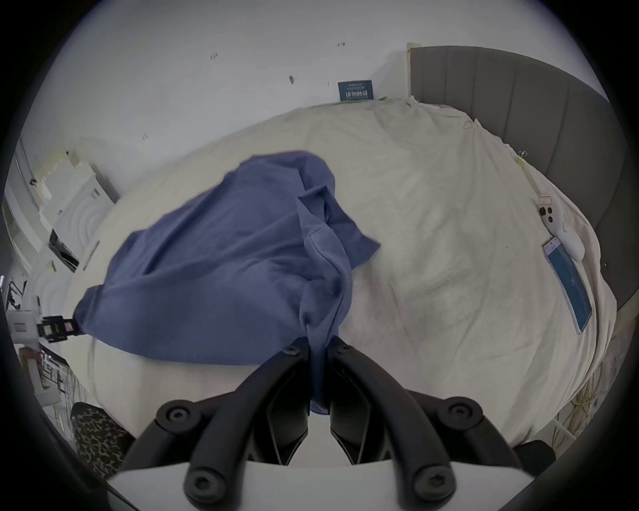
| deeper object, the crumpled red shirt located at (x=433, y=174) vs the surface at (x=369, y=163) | Not found |
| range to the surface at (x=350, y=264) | 192 millimetres |
